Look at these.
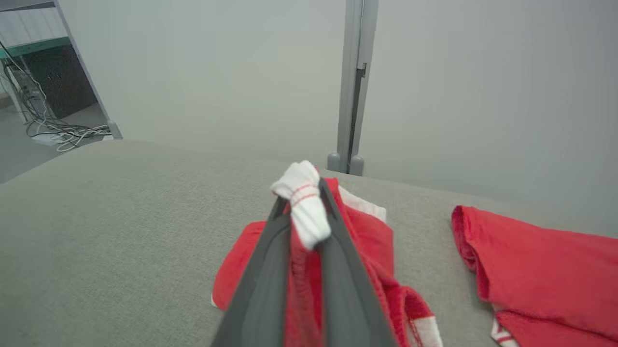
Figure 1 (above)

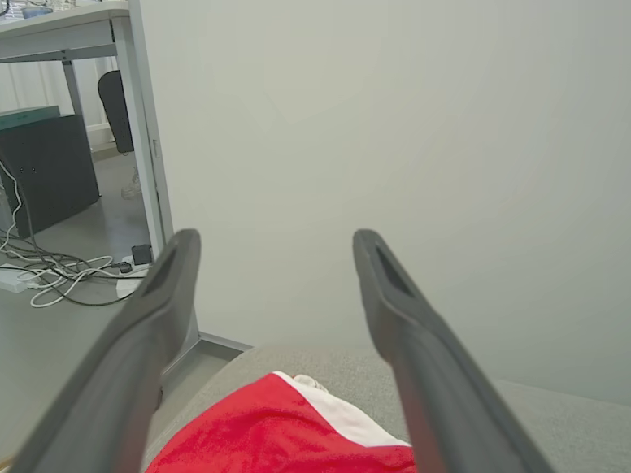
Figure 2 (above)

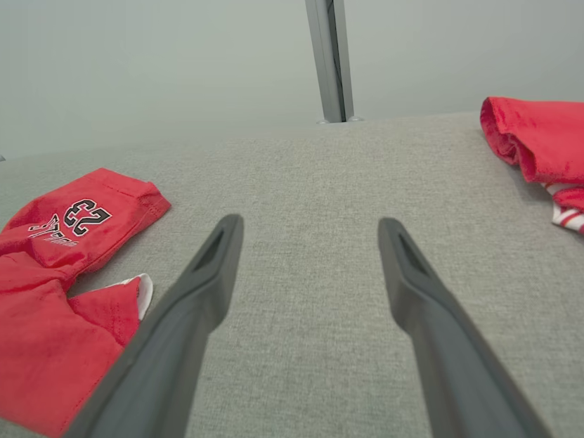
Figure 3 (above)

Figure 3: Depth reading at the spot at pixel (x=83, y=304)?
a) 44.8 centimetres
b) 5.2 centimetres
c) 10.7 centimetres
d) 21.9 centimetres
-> d
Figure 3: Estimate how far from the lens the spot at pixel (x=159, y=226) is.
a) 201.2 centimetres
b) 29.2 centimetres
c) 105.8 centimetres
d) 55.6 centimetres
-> b
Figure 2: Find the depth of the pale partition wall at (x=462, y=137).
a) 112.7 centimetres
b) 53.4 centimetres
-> b
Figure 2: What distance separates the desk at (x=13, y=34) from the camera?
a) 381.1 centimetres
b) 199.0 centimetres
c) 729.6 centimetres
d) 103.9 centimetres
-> d
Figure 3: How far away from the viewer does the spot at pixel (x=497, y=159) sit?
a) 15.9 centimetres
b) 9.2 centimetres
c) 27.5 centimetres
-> c
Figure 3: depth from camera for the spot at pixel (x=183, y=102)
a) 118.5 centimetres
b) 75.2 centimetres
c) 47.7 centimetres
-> b
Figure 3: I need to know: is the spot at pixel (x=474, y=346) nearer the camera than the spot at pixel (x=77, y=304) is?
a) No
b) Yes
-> b
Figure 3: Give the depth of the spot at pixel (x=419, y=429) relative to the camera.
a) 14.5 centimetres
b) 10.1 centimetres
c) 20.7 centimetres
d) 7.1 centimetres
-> a
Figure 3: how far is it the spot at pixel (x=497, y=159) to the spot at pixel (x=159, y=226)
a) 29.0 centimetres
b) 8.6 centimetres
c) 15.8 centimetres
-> a
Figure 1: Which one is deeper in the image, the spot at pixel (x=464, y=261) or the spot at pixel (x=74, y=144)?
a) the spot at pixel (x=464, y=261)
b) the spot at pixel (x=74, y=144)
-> b
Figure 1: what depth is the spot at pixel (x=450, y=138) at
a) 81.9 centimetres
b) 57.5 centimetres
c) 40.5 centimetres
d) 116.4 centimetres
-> b
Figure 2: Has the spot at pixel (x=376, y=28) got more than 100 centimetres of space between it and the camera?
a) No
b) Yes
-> a
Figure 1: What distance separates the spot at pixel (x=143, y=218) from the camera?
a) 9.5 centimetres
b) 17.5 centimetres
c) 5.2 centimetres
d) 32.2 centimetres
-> d
